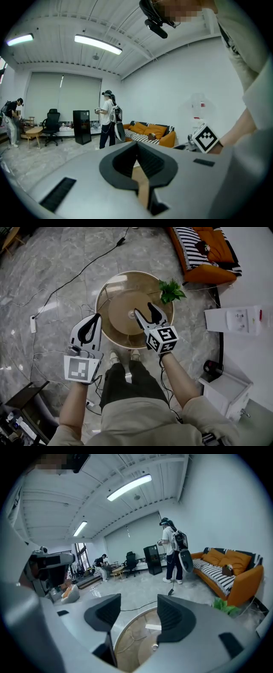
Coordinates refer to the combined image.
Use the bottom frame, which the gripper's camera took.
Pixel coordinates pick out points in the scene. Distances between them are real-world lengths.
spatial distance the spot at pixel (96, 527) to the spot at pixel (176, 582): 14.7 feet
the spot at pixel (127, 583) to the spot at pixel (97, 522) straight line: 10.7 feet
lens-to-spot at pixel (125, 608) distance: 3.6 feet
lens-to-spot at pixel (97, 522) distance: 8.6 feet
shallower of the spot at pixel (176, 582) and the spot at pixel (95, 583): the spot at pixel (176, 582)
distance from camera to the spot at pixel (87, 545): 15.0 feet
camera-to-spot at pixel (127, 583) distance: 7.6 feet
distance the spot at pixel (125, 608) to the spot at pixel (95, 583): 10.0 feet
